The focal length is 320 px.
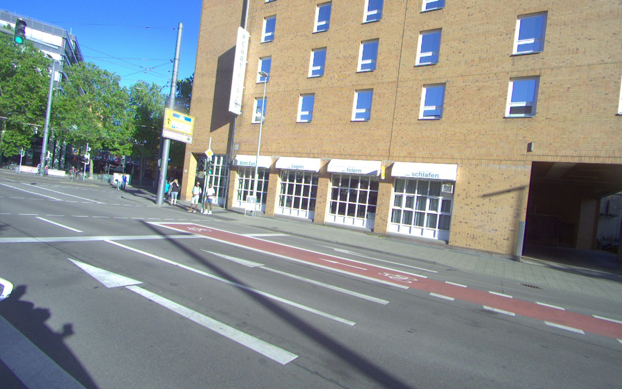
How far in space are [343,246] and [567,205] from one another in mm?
23597

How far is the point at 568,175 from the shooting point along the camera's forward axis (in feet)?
55.4

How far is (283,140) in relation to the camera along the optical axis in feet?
69.1

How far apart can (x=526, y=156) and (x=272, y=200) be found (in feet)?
46.6

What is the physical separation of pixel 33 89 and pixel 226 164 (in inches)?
1707

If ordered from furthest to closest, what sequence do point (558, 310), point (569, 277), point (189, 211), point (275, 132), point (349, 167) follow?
point (275, 132)
point (189, 211)
point (349, 167)
point (569, 277)
point (558, 310)

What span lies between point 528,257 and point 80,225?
17872 mm

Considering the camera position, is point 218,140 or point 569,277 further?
point 218,140

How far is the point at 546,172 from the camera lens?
672 inches

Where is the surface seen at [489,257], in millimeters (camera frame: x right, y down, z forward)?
(7808, 2321, 14127)

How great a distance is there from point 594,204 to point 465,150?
18.8 meters

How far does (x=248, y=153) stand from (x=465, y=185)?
1418 cm

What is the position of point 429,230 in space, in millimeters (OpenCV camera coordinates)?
(5981, 1327, 16323)

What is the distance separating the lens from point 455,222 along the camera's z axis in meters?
15.5

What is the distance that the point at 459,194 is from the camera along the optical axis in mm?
15409

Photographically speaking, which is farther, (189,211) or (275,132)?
(275,132)

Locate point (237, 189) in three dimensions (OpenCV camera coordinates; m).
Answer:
(-5.42, -0.99, 23.26)

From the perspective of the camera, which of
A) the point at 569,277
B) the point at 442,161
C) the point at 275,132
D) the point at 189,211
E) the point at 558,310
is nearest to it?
the point at 558,310

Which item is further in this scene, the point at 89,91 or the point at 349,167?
the point at 89,91

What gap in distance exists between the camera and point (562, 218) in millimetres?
24464

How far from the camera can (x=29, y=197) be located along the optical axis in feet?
50.4

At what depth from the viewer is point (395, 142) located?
1724 centimetres

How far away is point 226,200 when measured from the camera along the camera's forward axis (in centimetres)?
2333
